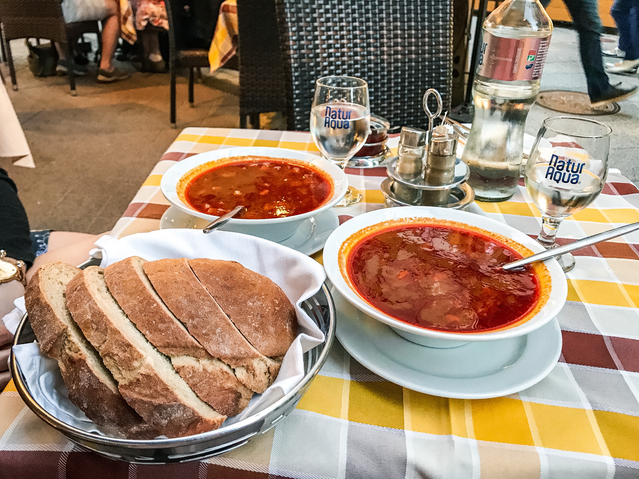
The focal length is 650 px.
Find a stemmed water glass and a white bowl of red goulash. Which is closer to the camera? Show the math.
Stemmed water glass: pixel (566, 172), depth ≈ 60.7 cm
White bowl of red goulash: pixel (442, 275), depth ≈ 55.2 cm
Depths: 55.2 < 60.7
Answer: white bowl of red goulash
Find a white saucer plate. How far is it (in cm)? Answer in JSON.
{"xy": [451, 361], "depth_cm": 50.6}
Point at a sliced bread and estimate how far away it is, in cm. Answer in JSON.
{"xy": [78, 355], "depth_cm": 44.1}
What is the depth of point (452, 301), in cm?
52.2
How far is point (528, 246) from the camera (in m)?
0.584
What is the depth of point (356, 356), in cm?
50.6
